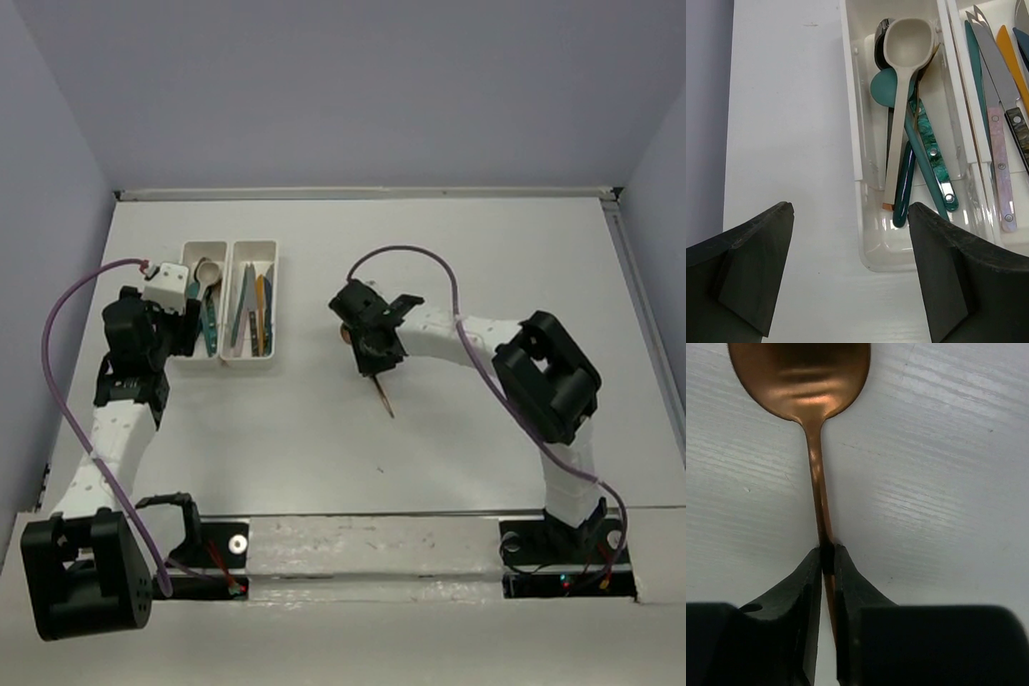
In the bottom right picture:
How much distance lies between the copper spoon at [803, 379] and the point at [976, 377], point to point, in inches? 2.6 inches
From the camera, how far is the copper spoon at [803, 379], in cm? 10.3 centimeters
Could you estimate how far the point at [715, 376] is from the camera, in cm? 10.7 centimeters
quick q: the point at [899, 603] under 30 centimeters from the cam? yes
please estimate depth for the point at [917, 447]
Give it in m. 0.123 meters
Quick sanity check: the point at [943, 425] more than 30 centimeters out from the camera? no
